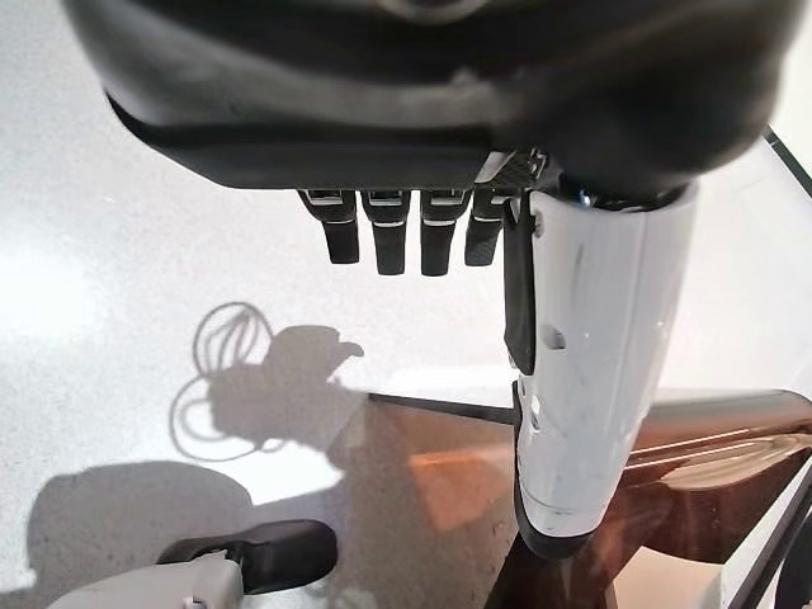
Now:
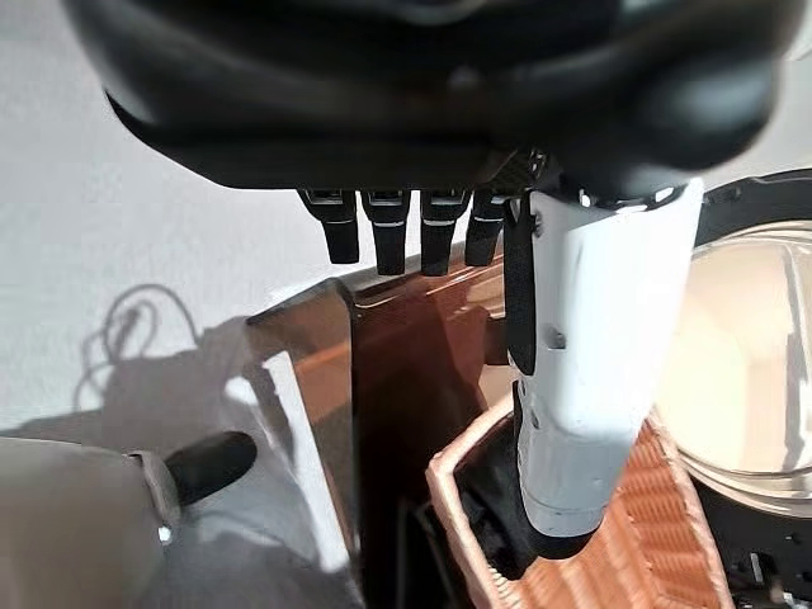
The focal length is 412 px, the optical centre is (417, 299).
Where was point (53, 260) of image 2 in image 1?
[225, 289]
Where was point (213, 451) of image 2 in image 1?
[296, 537]
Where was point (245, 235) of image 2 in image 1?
[393, 306]
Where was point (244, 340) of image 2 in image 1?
[361, 415]
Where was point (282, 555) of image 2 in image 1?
out of view
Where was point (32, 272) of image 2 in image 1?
[204, 295]
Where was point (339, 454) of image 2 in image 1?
[421, 589]
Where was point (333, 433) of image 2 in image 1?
[421, 558]
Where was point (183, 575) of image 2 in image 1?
out of view
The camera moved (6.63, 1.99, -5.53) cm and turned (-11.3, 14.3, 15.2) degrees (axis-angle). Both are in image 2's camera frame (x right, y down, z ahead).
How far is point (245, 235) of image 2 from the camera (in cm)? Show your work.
Match in image 1: (393, 306)
Lens distortion: small
With the camera's turn undone = (393, 306) rotated by (11.3, -14.3, -15.2) degrees = (277, 244)
Parallax in x = 277 - 245 = 32 px
Pixels from centre = 277 - 417 = -140 px
Depth = (focal length * move right - pixels from centre * move ahead) / parallax = (412 * 6.63 - (-140) * (-5.53)) / 32 = (2731.56 - 774.2) / 32 = 1957.36 / 32 = 61.2 cm
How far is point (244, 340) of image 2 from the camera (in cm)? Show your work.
Match in image 1: (361, 415)
Lens distortion: small
With the camera's turn undone = (361, 415) rotated by (11.3, -14.3, -15.2) degrees = (279, 360)
Parallax in x = 279 - 244 = 35 px
Pixels from centre = 279 - 417 = -138 px
Depth = (focal length * move right - pixels from centre * move ahead) / parallax = (412 * 6.63 - (-138) * (-5.53)) / 35 = (2731.56 - 763.14) / 35 = 1968.42 / 35 = 56.2 cm
